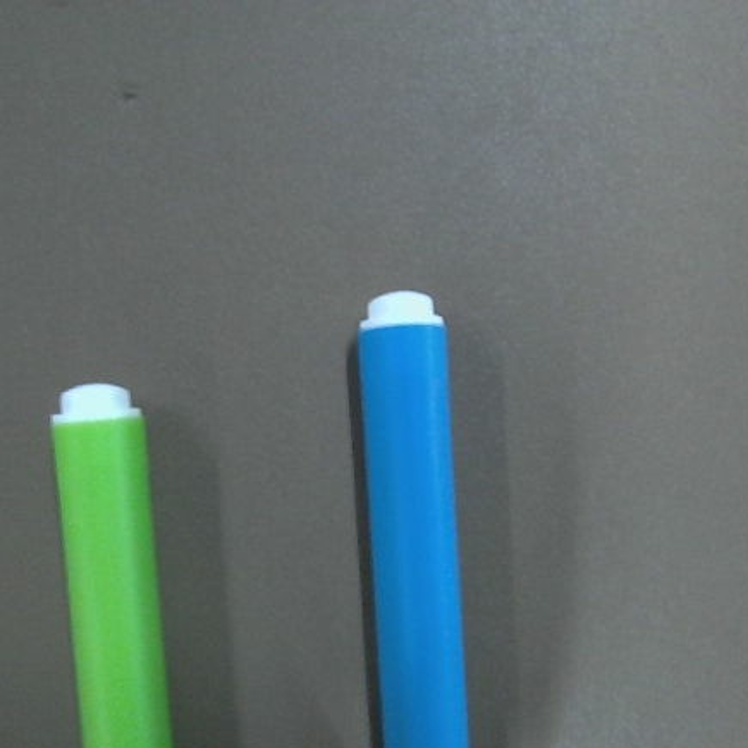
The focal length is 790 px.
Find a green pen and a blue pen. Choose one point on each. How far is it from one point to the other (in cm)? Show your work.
Green pen: pixel (100, 439), depth ≈ 14.1 cm
Blue pen: pixel (401, 339), depth ≈ 13.8 cm
Difference in the image plane ≈ 5.6 cm
Depth difference = 14.1 - 13.8 = 0.3 cm
Straight-line distance = √(difference in the image plane² + depth difference²) = √(5.6² + 0.3²) = 5.6 cm
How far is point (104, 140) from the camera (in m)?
0.152
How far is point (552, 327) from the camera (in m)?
0.156
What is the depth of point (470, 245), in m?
0.155
